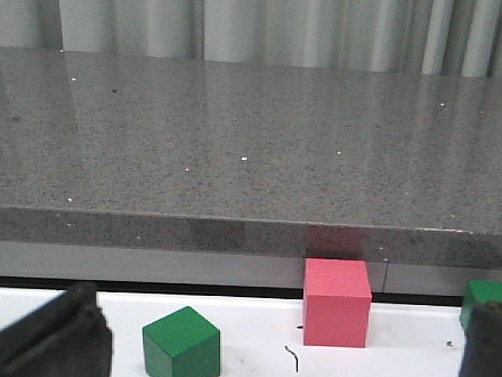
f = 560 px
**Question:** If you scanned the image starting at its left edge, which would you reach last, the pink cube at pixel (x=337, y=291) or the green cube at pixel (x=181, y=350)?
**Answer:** The pink cube

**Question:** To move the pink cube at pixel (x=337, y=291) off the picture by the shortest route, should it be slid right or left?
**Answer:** Right

